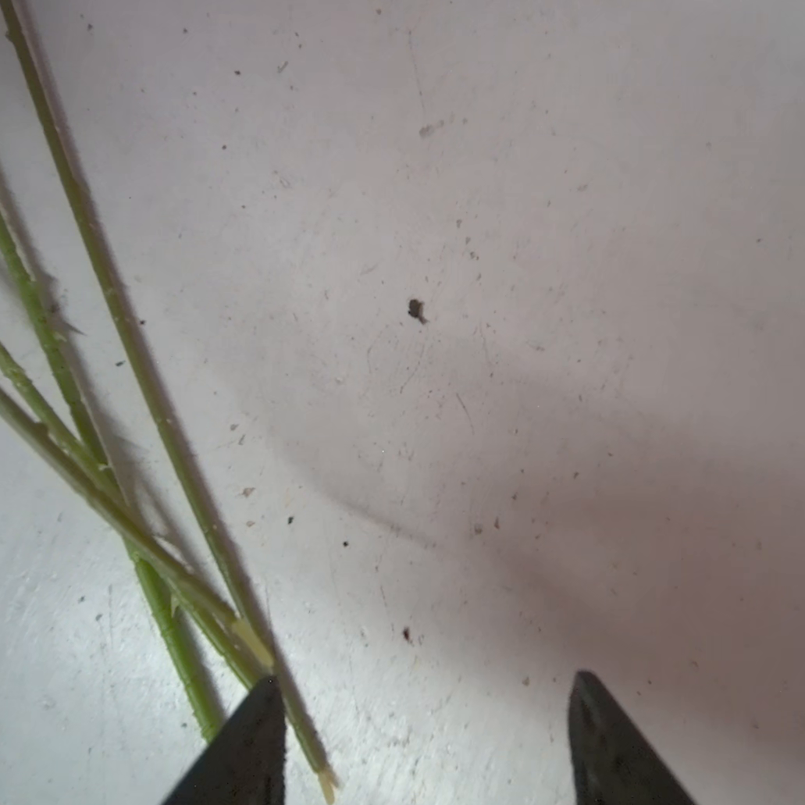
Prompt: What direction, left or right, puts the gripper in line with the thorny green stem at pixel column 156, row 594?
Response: left

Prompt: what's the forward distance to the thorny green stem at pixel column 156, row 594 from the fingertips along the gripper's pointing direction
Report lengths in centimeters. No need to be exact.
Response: 6

